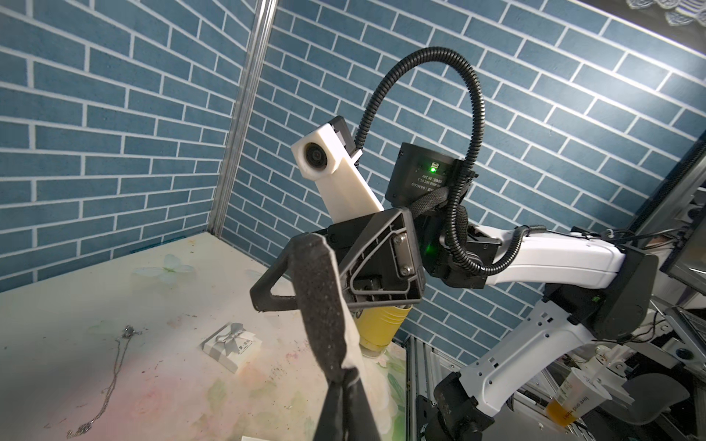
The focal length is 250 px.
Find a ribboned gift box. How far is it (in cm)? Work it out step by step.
Pixel: (231, 345)
Edge pixels: (217, 330), (247, 362)
Apparent span = √((247 − 217)² + (362 − 330)²) = 44 px
Actual span ≈ 8.4 cm
Distance from the camera = focal length × actual span ÷ apparent span = 250 × 8.4 ÷ 44 = 47.7 cm
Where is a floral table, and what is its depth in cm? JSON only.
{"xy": [57, 305], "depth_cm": 40.8}
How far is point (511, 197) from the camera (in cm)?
61.8
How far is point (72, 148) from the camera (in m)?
0.417
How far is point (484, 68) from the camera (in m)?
0.569
